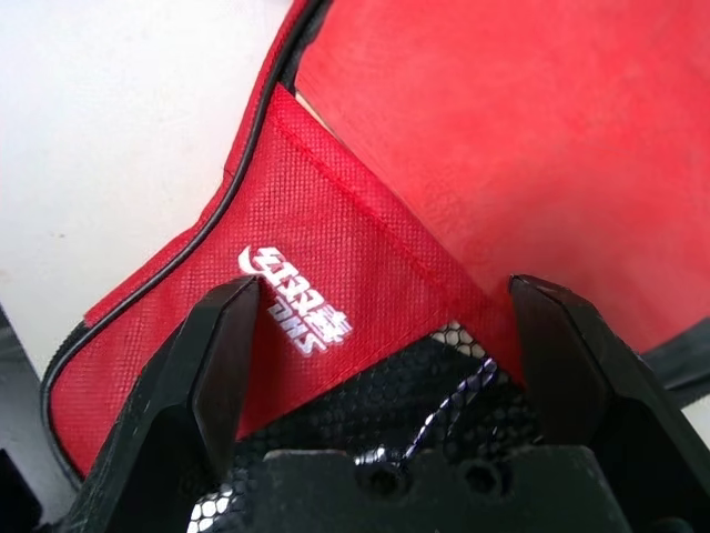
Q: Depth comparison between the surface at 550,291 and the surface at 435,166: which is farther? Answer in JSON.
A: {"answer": "surface at 435,166"}
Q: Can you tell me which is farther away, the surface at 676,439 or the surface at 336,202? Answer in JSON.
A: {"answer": "surface at 336,202"}
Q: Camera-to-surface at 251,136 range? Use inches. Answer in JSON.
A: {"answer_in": 4.9}
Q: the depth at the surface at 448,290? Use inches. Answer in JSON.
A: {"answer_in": 4.6}
